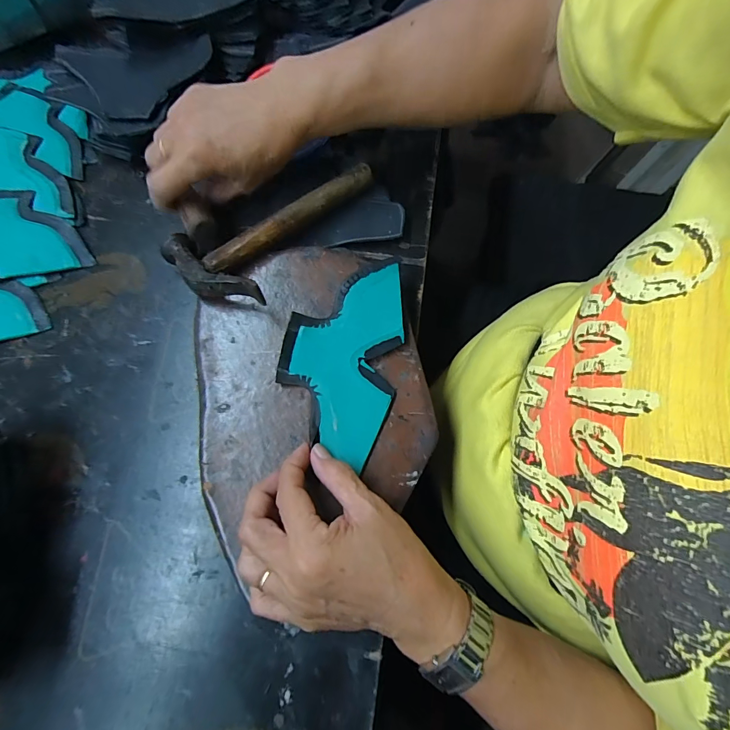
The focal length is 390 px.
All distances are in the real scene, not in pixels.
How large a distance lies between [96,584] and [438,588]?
24.6 centimetres

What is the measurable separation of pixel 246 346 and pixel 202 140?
0.155 metres

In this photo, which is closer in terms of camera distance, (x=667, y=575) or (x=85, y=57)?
(x=667, y=575)

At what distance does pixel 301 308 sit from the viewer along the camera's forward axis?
0.319 metres

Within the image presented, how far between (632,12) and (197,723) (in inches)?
19.39

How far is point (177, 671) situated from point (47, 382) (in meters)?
0.247

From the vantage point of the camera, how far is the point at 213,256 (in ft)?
1.027

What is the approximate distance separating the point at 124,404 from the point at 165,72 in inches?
12.07

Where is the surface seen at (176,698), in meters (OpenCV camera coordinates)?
(-0.128, 0.226, 0.261)

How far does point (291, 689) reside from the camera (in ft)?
0.863

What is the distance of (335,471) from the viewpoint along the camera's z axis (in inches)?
10.17

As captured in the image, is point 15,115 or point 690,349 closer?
point 690,349

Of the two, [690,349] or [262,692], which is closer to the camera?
[690,349]

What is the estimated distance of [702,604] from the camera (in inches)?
5.91

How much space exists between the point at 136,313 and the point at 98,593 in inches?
8.65

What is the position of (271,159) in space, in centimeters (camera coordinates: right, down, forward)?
(-7.4, -16.2, 30.5)

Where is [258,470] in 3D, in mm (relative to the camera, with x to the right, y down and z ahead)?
(-78, 77, 282)

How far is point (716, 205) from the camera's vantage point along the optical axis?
0.557 feet

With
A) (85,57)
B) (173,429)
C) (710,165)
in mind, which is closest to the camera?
(710,165)

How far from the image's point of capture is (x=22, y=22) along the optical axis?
40.0 centimetres

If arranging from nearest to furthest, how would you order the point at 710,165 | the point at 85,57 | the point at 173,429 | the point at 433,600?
1. the point at 710,165
2. the point at 433,600
3. the point at 173,429
4. the point at 85,57

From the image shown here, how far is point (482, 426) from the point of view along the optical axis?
0.985 ft

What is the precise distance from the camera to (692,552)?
15.5 centimetres
